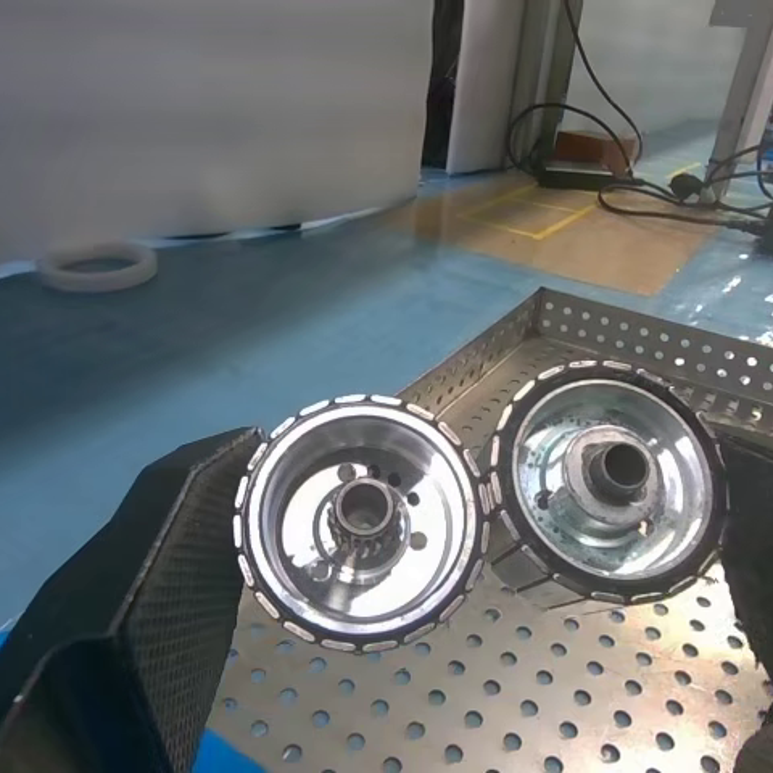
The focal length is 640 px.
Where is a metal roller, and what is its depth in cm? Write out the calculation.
Position in the image: (364, 503)
Edge pixels: (361, 396), (361, 651)
Apparent size = 651 − 396 = 255 px
Physical size ≈ 3.5 cm
Depth = focal length × physical size / apparent size = 640 × 3.5 / 255 = 8.8 cm
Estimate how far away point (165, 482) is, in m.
0.08
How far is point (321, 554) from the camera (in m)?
0.09
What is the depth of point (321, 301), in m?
0.52
